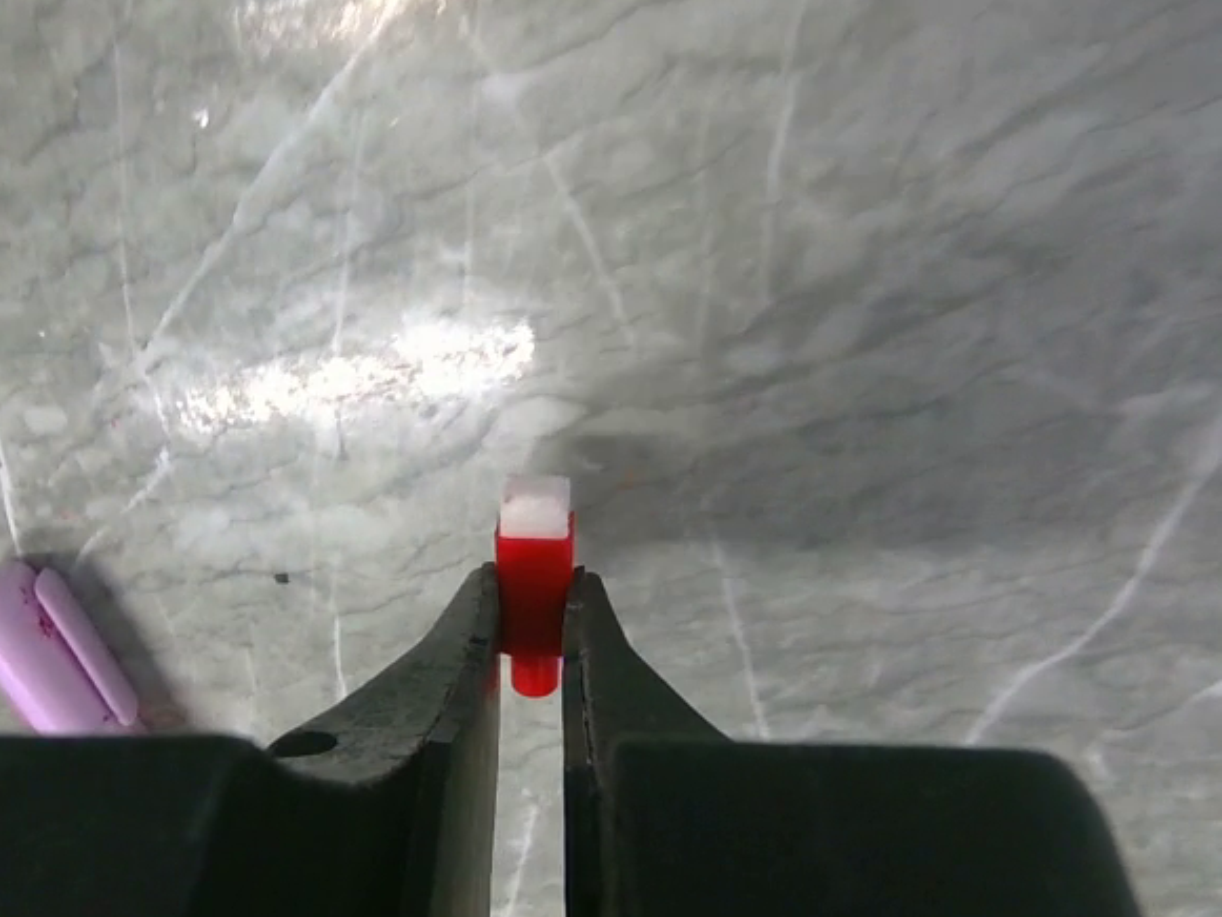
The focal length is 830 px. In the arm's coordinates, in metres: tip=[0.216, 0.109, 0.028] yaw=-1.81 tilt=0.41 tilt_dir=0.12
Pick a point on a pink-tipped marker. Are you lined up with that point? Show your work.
Pink-tipped marker: at (17, 619)
Going straight down, the gripper lands at: (554, 536)
Error right in the picture ≈ -0.113 m
Error up in the picture ≈ -0.019 m
Picture right, in the arm's axes = (cos(yaw), sin(yaw)) = (cos(-1.81), sin(-1.81)) = (-0.237, -0.972)
Picture up, in the arm's axes = (-sin(yaw), cos(yaw)) = (0.972, -0.237)
Move = error right × picture right + error up × picture up = -0.113 × (-0.237, -0.972) + (-0.019) × (0.972, -0.237) = (0.008, 0.114) m
New position = tip + move = (0.216, 0.109) + (0.008, 0.114) = (0.224, 0.223) m
Distance to move = √(0.008² + 0.114²) = 0.114 m
Lined up (within 0.02 m)? 0.114 ≥ 0.02, so no
